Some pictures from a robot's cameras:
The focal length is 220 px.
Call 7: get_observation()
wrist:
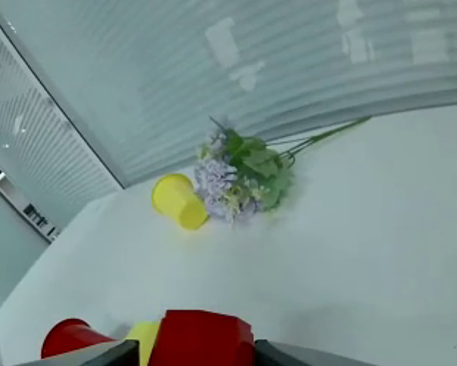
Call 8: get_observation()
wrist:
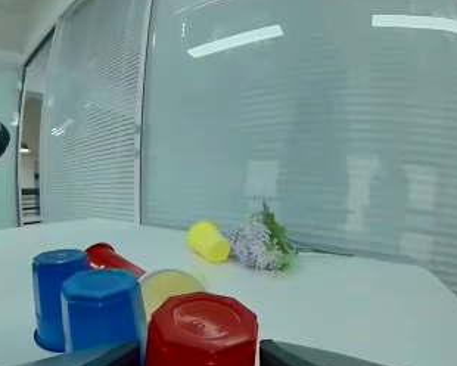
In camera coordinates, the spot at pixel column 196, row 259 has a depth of 0.42 metres.
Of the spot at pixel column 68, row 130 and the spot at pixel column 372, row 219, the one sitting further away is the spot at pixel column 68, row 130.
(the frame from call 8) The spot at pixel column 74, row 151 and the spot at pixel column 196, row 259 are 1.09 metres apart.
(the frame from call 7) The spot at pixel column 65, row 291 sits 0.35 metres from the camera.
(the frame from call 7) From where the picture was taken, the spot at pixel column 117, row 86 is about 0.50 metres away.
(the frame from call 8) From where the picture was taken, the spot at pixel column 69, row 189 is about 1.10 metres away.
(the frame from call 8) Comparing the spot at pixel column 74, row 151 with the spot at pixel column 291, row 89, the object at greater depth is the spot at pixel column 74, row 151.
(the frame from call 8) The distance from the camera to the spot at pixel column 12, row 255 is 0.32 metres.
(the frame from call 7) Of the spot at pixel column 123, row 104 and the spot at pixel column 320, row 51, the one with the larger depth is the spot at pixel column 123, row 104.
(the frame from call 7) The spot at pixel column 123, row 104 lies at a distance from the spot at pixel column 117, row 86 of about 0.05 metres.
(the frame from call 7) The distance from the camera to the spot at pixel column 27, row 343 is 0.25 metres.
